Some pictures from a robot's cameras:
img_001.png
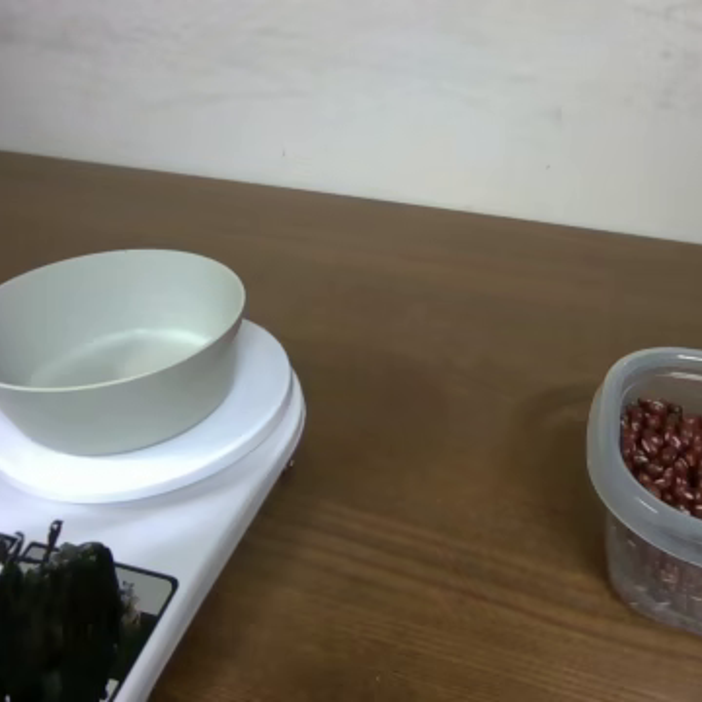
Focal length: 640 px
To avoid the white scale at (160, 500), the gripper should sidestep right.
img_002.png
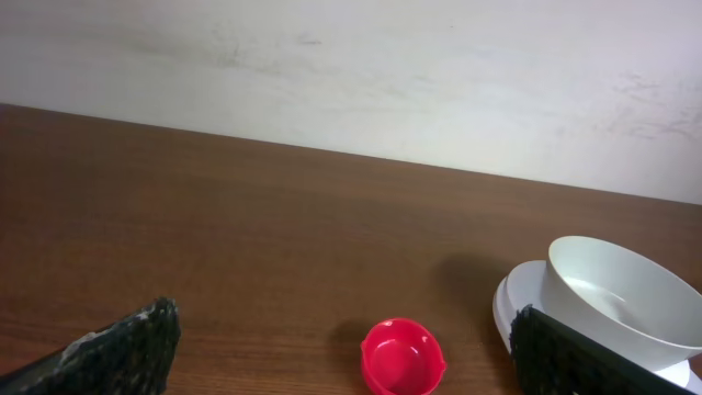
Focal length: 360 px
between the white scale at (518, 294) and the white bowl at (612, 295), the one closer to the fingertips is the white scale.
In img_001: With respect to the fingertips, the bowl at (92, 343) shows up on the left side of the frame.
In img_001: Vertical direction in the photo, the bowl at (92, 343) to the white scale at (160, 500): down.
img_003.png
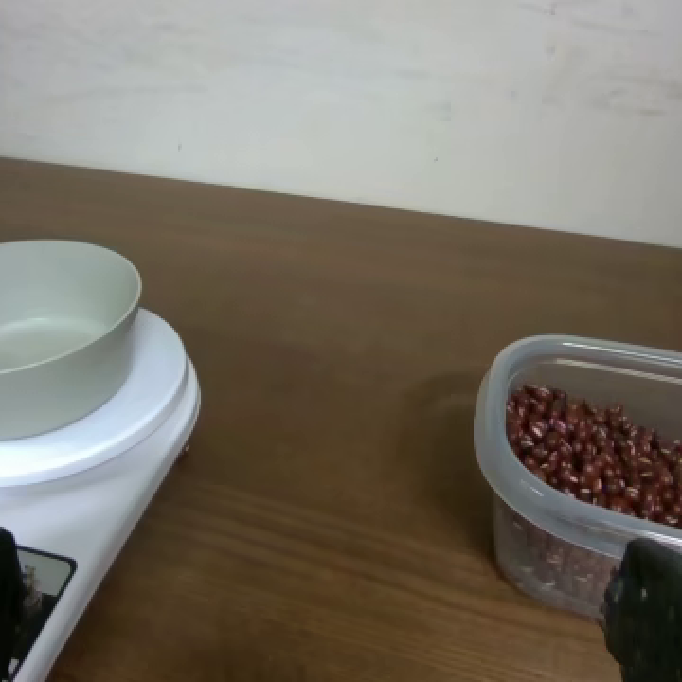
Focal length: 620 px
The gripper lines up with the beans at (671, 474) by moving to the right.
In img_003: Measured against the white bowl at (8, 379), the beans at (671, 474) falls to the right in the image.
